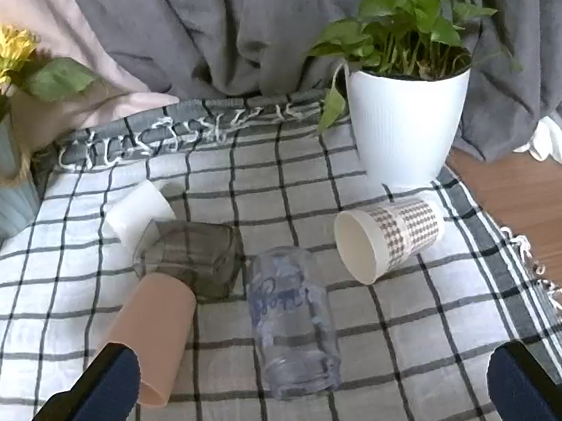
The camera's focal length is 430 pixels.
[request] Confirm or deny: the patterned paper cup near (390,236) is wider than 4.4 inches. True or false?
[reply] False
[request] Could you figure out which of the white cup near (141,211) and the pink cup near (158,326) is farther away?
[reply] The white cup
[request] What's the camera depth reading for the patterned paper cup near (390,236)? Round it.
[reply] 15 inches
[request] how far away is the white potted plant from the camera in this shot
Round it.
[reply] 17 inches
